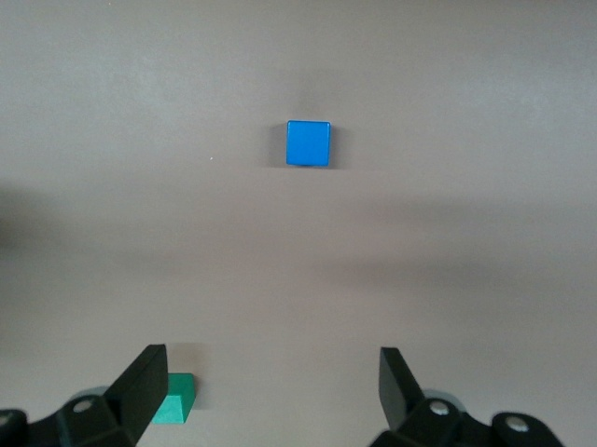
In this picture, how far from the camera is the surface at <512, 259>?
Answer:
About 497 mm.
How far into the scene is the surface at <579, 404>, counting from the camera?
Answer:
About 557 mm.
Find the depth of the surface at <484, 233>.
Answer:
About 488 mm.
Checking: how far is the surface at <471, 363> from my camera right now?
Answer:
About 540 mm.
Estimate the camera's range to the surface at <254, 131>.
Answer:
About 458 mm.
